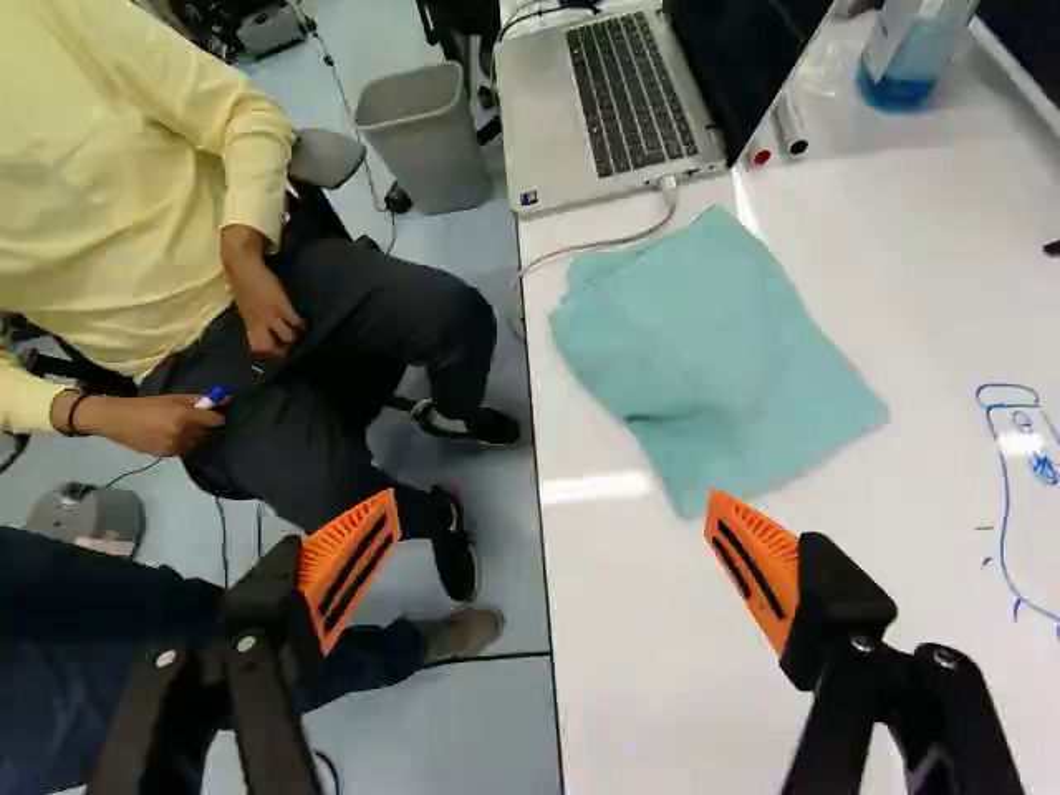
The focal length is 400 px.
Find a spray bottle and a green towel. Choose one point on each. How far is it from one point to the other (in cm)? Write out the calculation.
Spray bottle: at (911, 52), depth ≈ 34.7 cm
Green towel: at (714, 355), depth ≈ 30.5 cm
Offset across the image ≈ 35.7 cm
Depth offset = 34.7 − 30.5 = 4.2 cm
Straight-line distance = √(offset across the image² + depth offset²) = √(35.7² + 4.2²) = 35.9 cm
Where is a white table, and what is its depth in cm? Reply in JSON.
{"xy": [663, 696], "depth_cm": 25.7}
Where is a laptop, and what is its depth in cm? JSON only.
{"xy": [620, 91], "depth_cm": 45.1}
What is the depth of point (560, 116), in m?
0.455
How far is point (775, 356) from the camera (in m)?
0.303
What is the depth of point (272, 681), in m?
0.094
